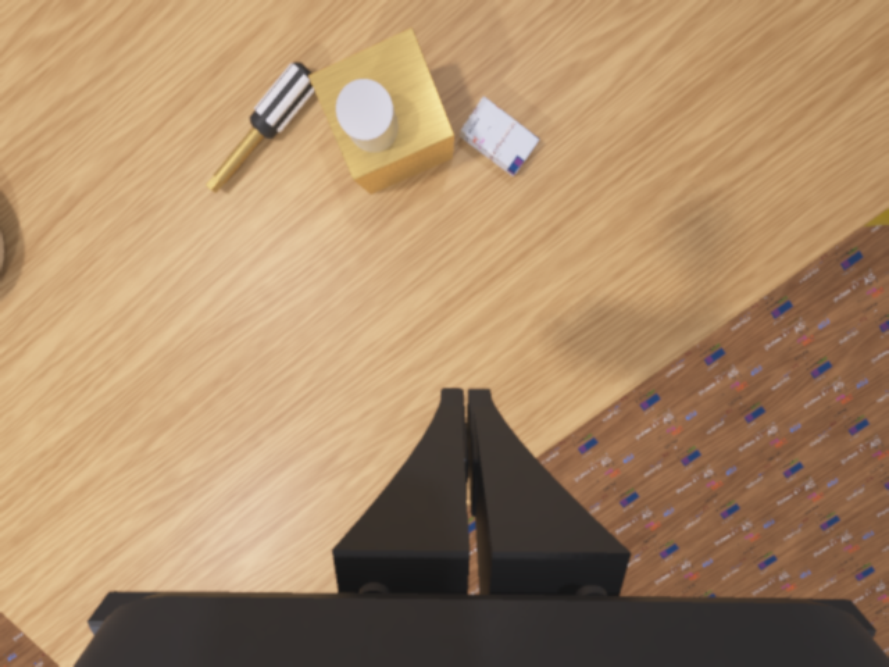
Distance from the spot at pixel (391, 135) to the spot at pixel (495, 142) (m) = 0.093
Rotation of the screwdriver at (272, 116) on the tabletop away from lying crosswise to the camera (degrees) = 46
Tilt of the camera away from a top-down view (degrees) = 10
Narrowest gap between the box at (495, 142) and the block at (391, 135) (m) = 0.011
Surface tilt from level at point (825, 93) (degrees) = 0
